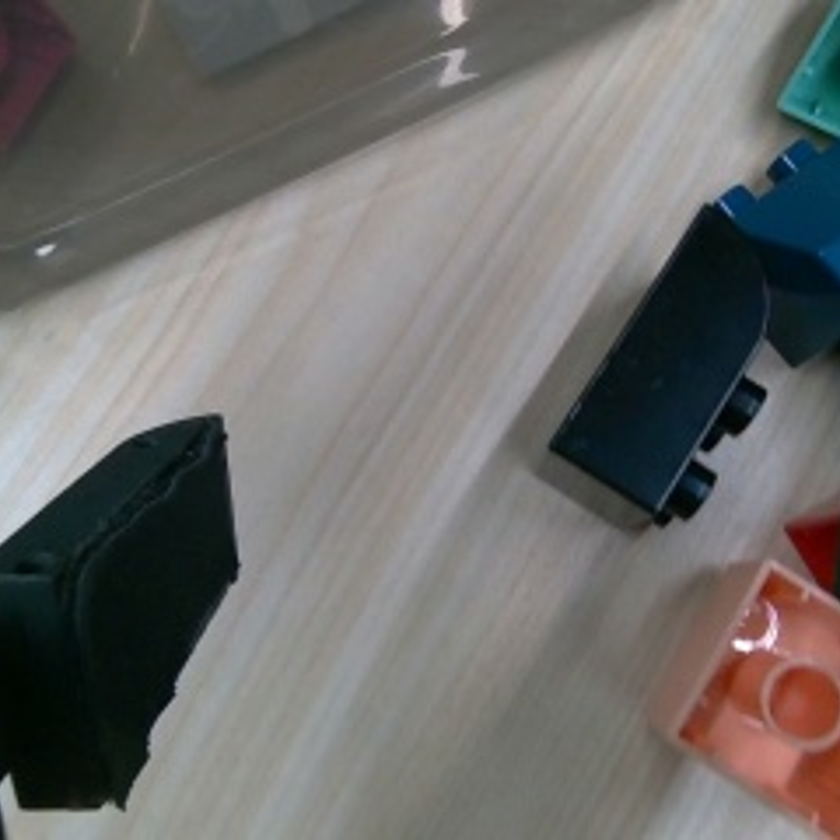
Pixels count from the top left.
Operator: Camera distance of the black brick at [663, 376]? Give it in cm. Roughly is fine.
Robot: 12
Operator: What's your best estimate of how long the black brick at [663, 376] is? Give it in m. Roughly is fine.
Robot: 0.04
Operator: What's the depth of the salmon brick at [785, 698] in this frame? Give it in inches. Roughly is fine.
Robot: 5
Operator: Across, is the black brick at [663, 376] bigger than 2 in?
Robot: No.
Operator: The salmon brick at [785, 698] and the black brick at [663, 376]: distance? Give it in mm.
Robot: 53
